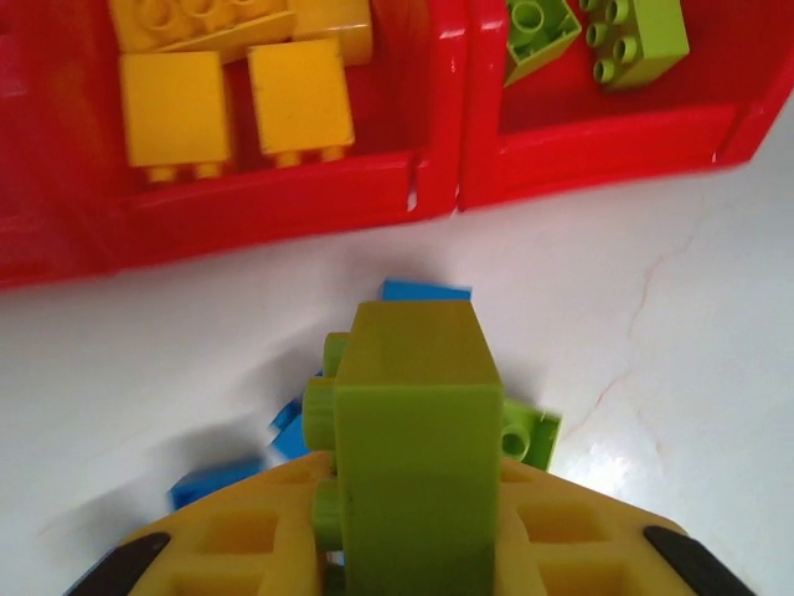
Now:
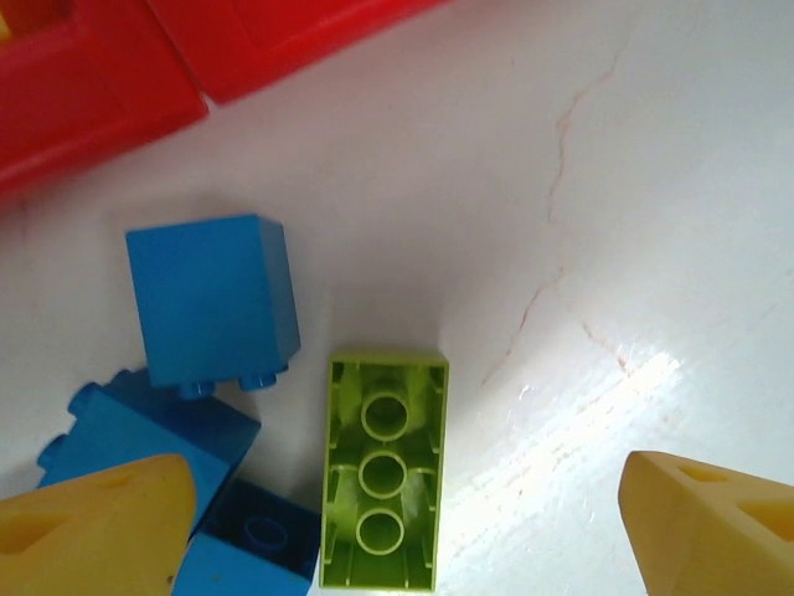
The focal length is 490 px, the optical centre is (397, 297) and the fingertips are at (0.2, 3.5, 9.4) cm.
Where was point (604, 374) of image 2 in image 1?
[645, 448]
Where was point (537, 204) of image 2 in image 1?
[623, 322]
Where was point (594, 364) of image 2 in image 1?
[640, 441]
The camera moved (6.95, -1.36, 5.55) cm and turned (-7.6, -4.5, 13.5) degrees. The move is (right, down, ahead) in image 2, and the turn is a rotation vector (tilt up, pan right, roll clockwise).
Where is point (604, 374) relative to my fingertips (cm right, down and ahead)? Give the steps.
Same point in image 1: (645, 448)
Lens distortion: small
With the camera's turn undone = (645, 448) rotated by (7.6, 4.5, -13.5) degrees = (710, 318)
Shift in x = 710 - 604 = 106 px
Pixels from centre = 710 - 397 = 313 px
Depth = (focal length · move right - pixels from centre · move ahead) / shift = (490 · 6.95 - 313 · 5.55) / 106 = (3405.5 - 1737.15) / 106 = 1668.35 / 106 = 15.7 cm
Right of the camera = (x - centre x) · depth / focal length = (604 - 397) · 15.7 / 490 = 6.6 cm
Down from the camera = (y - centre y) · depth / focal length = (374 - 297) · 15.7 / 490 = 2.5 cm
From the fingertips = (right, down, depth) - fingertips = (6.6, 2.5, 15.7) - (0.2, 3.5, 9.4) = (6.4, -1.0, 6.3) cm
Would closing now pinch that exact spot? no
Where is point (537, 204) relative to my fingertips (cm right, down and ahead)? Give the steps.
Same point in image 1: (623, 322)
Lens distortion: small
With the camera's turn undone = (623, 322) rotated by (7.6, 4.5, -13.5) degrees = (665, 196)
Shift in x = 665 - 537 = 128 px
Pixels from centre = 665 - 397 = 268 px
Depth = (focal length · move right - pixels from centre · move ahead) / shift = (490 · 6.95 - 268 · 5.55) / 128 = (3405.5 - 1487.4) / 128 = 1918.1 / 128 = 15.0 cm
Right of the camera = (x - centre x) · depth / focal length = (537 - 397) · 15.0 / 490 = 4.3 cm
Down from the camera = (y - centre y) · depth / focal length = (204 - 297) · 15.0 / 490 = -2.8 cm
From the fingertips = (right, down, depth) - fingertips = (4.3, -2.8, 15.0) - (0.2, 3.5, 9.4) = (4.1, -6.3, 5.6) cm
Would closing now pinch that exact spot? no
